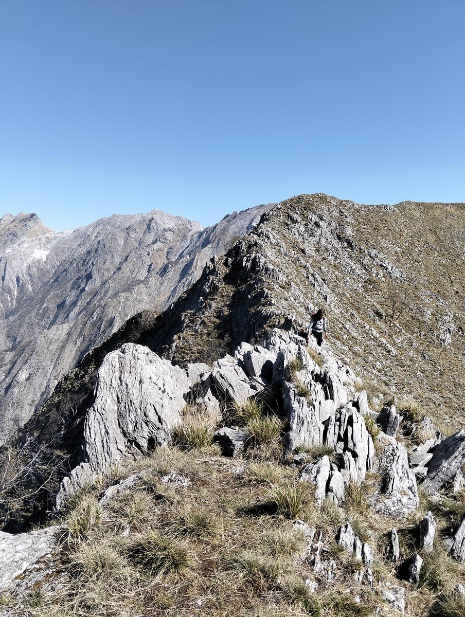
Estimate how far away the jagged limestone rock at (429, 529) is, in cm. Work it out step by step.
Edges: (429, 511), (426, 551)
Real size: about 28.6 cm
Apparent size = sqrt((429 - 426)^2 + (551 - 511)^2) = 40 px
Focal length: about 460 px
Distance from the camera = focal length * real size / apparent size = 460 * 28.6 / 40 = 328.9 cm
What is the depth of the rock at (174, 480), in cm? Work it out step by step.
Edges: (164, 475), (189, 485)
Real size: about 24.5 cm
Apparent size = sqrt((189 - 164)^2 + (485 - 475)^2) = 27 px
Distance from the camera = focal length * real size / apparent size = 460 * 24.5 / 27 = 417.4 cm
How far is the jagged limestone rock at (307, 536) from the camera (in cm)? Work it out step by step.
Edges: (298, 519), (308, 556)
Real size: about 26.6 cm
Apparent size = sqrt((308 - 298)^2 + (556 - 519)^2) = 38 px
Distance from the camera = focal length * real size / apparent size = 460 * 26.6 / 38 = 322.0 cm
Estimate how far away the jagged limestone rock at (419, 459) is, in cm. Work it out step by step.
Edges: (408, 456), (432, 456)
Real size: about 27.3 cm
Apparent size = 432 - 408 = 24 px
Distance from the camera = focal length * real size / apparent size = 460 * 27.3 / 24 = 523.2 cm
